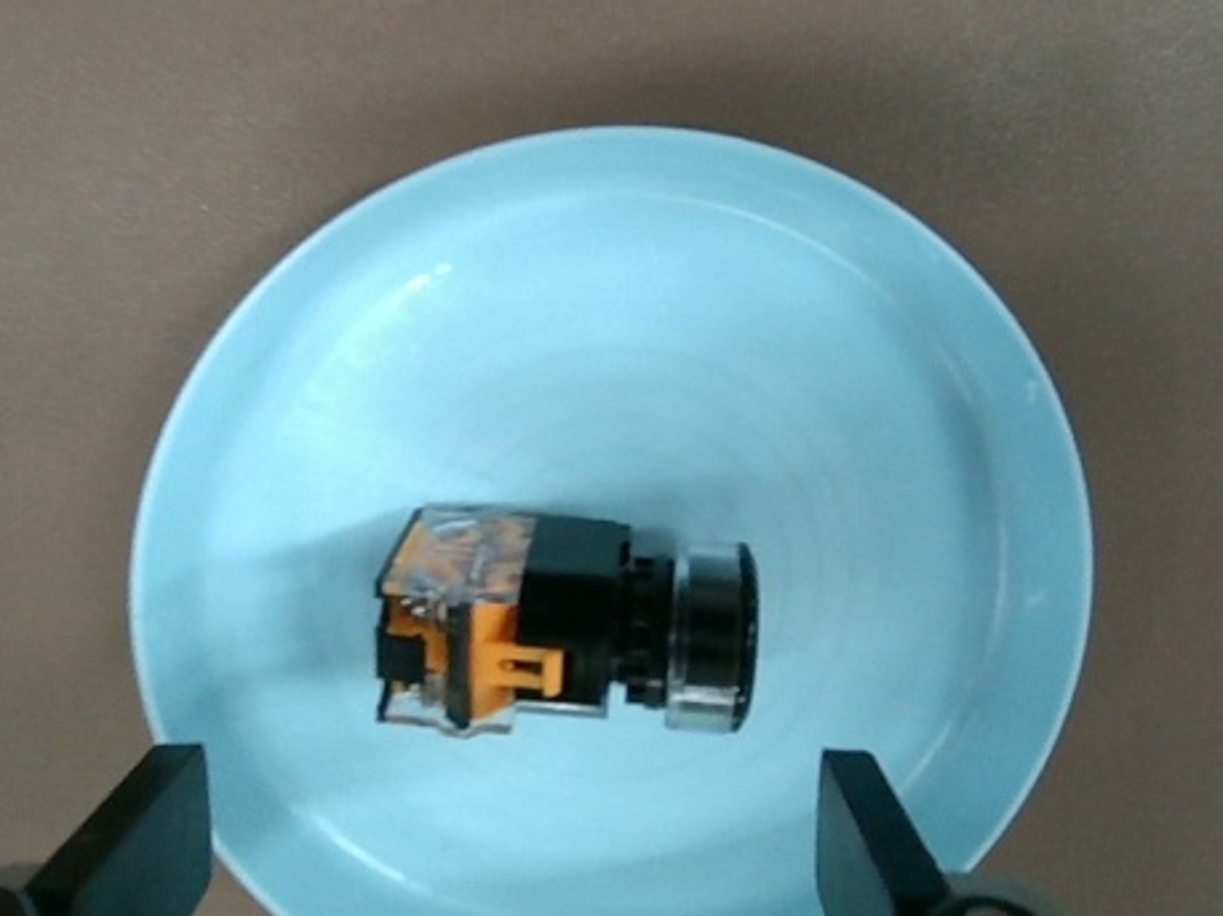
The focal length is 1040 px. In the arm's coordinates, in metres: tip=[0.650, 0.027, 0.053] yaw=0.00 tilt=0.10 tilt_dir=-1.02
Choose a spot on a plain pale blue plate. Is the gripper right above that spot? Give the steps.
Plain pale blue plate: pixel (690, 335)
Going straight down, the gripper lands at: (513, 742)
Gap right in the picture ≈ 0.036 m
Gap up in the picture ≈ 0.069 m
Picture right, in the arm's axes = (cos(yaw), sin(yaw)) = (cos(0.00), sin(0.00)) = (1.000, 0.000)
Picture up, in the arm's axes = (-sin(yaw), cos(yaw)) = (0.000, 1.000)
Move = gap right × picture right + gap up × picture up = 0.036 × (1.000, 0.000) + 0.069 × (0.000, 1.000) = (0.036, 0.069) m
New position = tip + move = (0.650, 0.027) + (0.036, 0.069) = (0.686, 0.096) m
Distance to move = √(0.036² + 0.069²) = 0.078 m
Lined up (within 0.02 m)? 0.078 ≥ 0.02, so no
